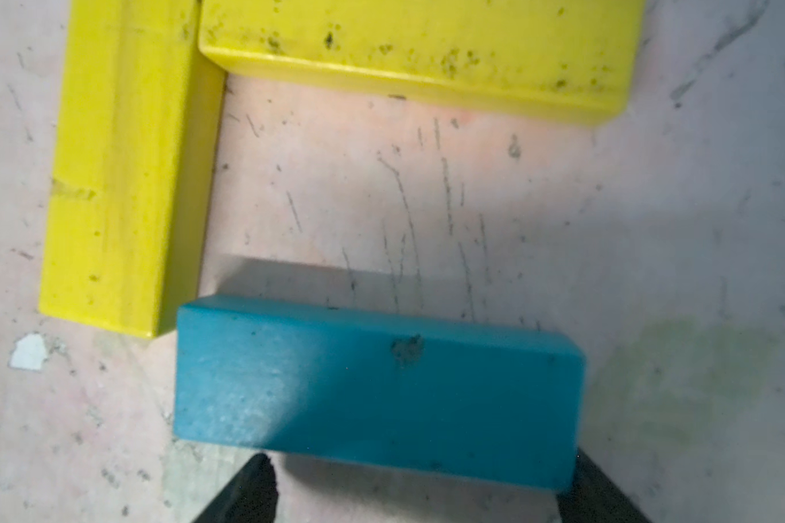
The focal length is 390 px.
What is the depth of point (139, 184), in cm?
8.6
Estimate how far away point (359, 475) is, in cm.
10.3
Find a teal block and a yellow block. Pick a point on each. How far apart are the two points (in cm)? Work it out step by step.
Teal block: pixel (447, 397), depth ≈ 8.4 cm
Yellow block: pixel (142, 84), depth ≈ 8.5 cm
Offset in the image plane ≈ 9.3 cm
Depth offset = 8.5 - 8.4 = 0.1 cm
Straight-line distance = √(offset in the image plane² + depth offset²) = √(9.3² + 0.1²) = 9.3 cm
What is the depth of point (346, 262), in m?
0.099
